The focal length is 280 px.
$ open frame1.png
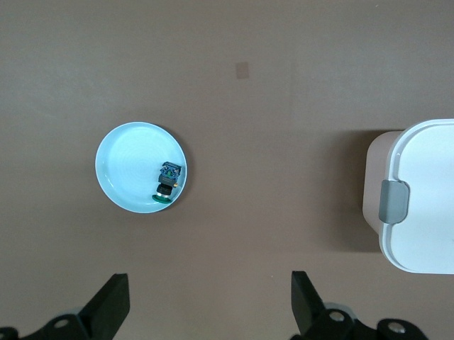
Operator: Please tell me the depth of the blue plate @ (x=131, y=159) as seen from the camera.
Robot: approx. 56.0 cm
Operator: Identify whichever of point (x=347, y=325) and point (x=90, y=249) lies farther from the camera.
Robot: point (x=90, y=249)
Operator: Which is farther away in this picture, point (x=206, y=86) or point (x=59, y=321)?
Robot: point (x=206, y=86)
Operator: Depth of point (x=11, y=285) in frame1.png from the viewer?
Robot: approx. 63.0 cm
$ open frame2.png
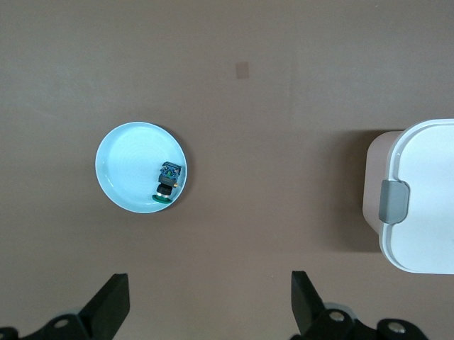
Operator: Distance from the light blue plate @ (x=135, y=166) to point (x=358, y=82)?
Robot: approx. 46.6 cm
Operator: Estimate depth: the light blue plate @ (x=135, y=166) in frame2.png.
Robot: approx. 56.2 cm
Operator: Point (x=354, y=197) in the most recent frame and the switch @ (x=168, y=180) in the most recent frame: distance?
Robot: approx. 37.4 cm
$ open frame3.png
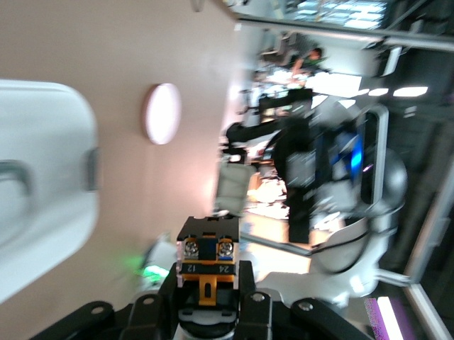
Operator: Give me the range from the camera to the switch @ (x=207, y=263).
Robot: approx. 12.8 cm
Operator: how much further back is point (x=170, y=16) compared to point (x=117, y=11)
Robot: approx. 20.6 cm
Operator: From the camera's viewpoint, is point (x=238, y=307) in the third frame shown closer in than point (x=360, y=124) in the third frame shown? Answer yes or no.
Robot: yes
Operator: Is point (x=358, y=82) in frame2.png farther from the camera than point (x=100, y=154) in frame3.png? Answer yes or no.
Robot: no
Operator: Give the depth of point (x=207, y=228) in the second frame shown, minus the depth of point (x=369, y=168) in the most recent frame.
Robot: 28.5 cm
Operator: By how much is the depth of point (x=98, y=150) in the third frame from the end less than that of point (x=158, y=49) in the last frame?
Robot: 22.6 cm
